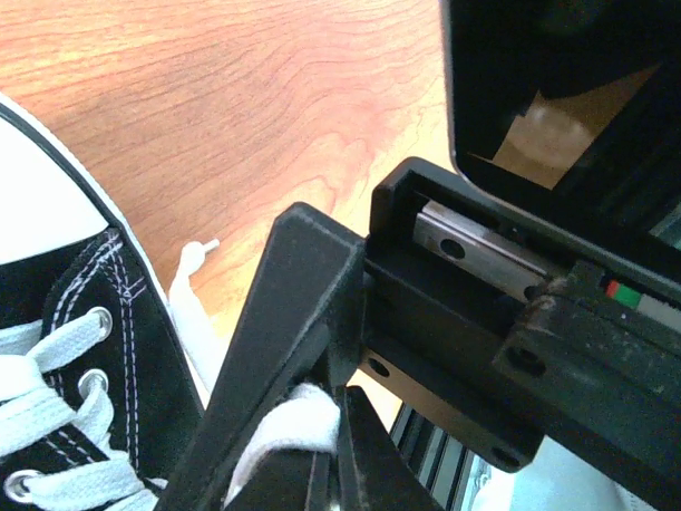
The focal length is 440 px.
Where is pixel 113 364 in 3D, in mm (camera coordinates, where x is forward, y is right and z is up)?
(121, -64, -31)

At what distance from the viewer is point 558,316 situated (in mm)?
75

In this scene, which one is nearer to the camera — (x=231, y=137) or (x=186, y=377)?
(x=186, y=377)

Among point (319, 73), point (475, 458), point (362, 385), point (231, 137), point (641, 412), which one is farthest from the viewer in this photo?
point (475, 458)

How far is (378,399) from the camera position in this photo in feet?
0.867

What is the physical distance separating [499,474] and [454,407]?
29.5 cm

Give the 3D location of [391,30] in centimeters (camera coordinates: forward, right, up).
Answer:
(37.8, 4.5, 19.6)

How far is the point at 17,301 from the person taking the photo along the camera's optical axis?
0.101 metres

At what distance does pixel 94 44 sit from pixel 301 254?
0.148 metres

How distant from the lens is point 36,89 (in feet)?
0.485

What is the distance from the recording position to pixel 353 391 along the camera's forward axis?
0.089m

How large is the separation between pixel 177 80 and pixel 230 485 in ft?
0.586

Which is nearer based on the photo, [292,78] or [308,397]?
[308,397]

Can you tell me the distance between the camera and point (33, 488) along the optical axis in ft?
0.298

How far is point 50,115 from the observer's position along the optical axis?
0.150 metres

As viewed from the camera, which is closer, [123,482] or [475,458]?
[123,482]

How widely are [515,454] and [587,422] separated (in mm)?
32

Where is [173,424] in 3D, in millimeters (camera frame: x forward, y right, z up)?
(135, -53, -53)

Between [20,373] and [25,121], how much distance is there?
68 millimetres

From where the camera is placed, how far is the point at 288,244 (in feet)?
0.281

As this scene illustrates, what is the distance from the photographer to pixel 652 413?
7.0cm

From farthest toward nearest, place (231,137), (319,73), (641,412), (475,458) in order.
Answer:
(475,458) → (319,73) → (231,137) → (641,412)
